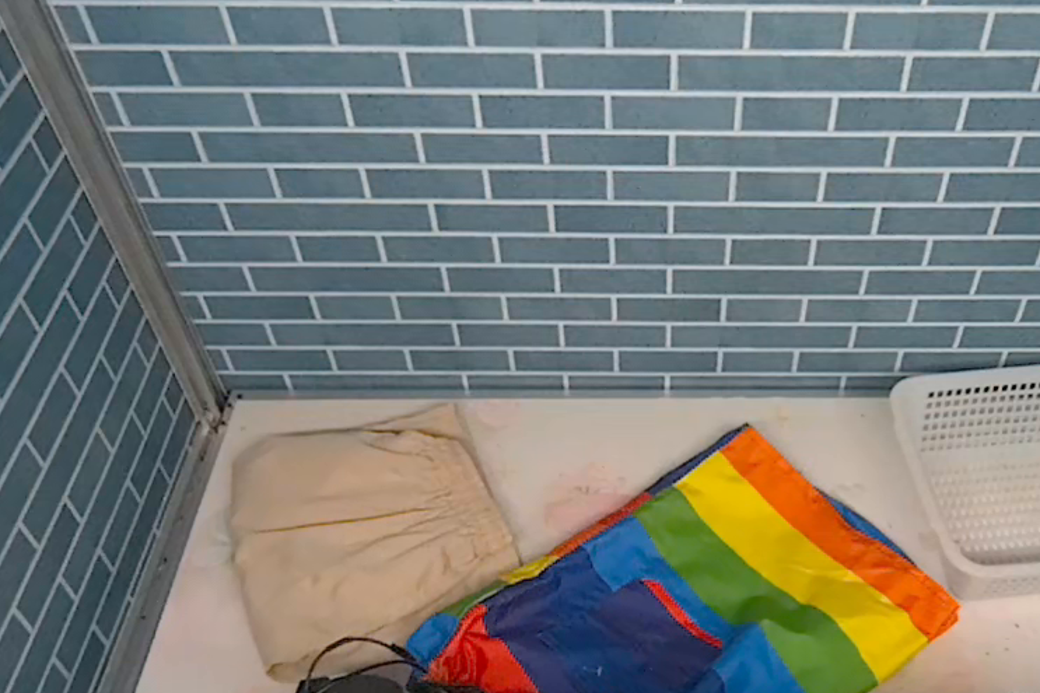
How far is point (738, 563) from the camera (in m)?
1.085
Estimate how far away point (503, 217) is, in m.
1.082
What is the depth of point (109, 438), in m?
1.065
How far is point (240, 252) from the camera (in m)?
1.129
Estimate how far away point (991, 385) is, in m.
1.131
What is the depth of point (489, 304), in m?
1.178
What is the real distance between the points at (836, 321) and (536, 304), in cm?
34.6
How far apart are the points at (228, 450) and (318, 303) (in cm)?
20.1
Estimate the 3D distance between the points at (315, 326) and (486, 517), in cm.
33.4
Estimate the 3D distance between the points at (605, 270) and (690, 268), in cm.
9.5
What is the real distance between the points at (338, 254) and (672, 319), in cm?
37.5
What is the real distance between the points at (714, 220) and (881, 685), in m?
0.506
